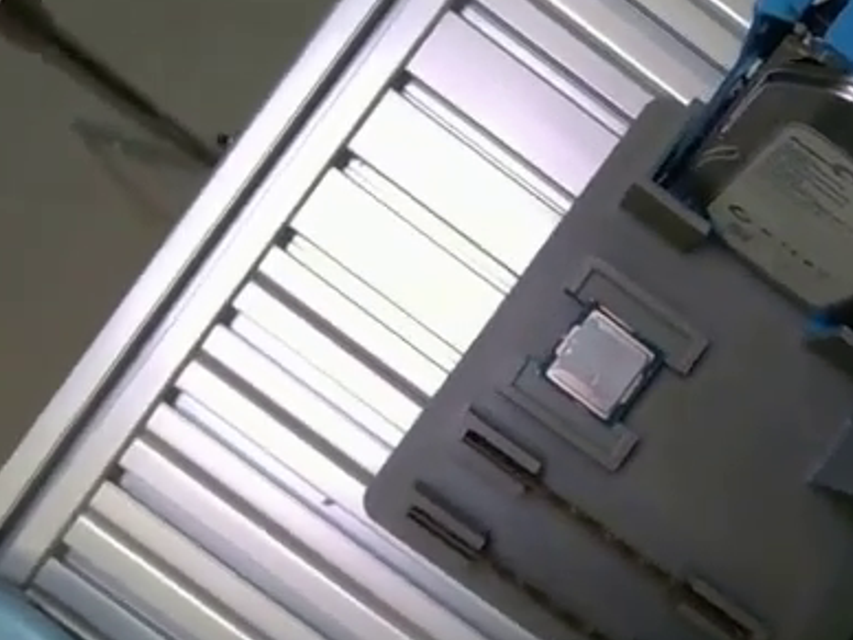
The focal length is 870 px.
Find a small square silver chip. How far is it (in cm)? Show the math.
Pixel: (601, 363)
Edge pixels: (563, 336), (636, 389)
Size in the image = √((636 - 563)² + (389 - 336)²) = 90 px
Actual size ≈ 3.5 cm
Distance = focal length × actual size / size in the image = 870 × 3.5 / 90 = 33.8 cm
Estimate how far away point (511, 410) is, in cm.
34.4
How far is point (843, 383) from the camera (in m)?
0.349
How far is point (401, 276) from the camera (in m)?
0.352
